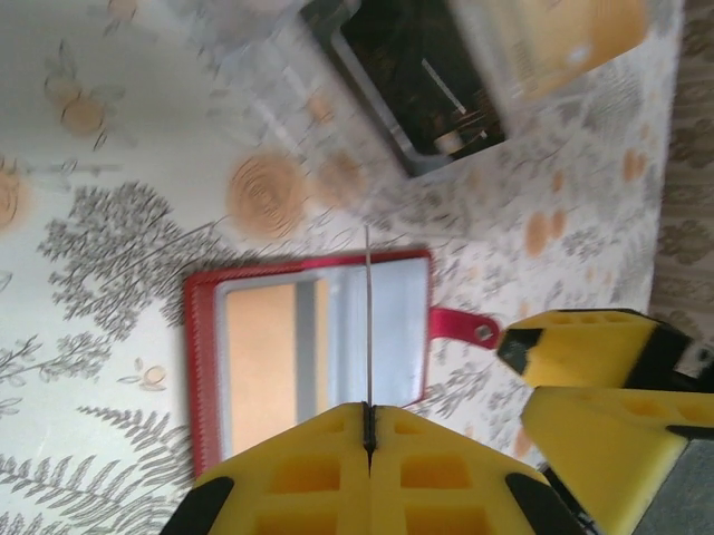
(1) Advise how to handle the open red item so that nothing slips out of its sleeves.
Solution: keep it level and grip gently
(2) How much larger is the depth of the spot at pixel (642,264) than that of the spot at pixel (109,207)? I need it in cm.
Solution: Roughly 42.4 cm.
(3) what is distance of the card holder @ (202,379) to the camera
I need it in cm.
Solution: Roughly 18.7 cm.
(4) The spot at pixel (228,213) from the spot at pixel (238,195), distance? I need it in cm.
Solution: Roughly 0.9 cm.
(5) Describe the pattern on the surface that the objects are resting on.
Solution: pale with printed plants and orange circles
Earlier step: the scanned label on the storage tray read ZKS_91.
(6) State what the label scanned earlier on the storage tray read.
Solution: ZKS_91
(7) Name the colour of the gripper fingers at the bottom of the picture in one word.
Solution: yellow
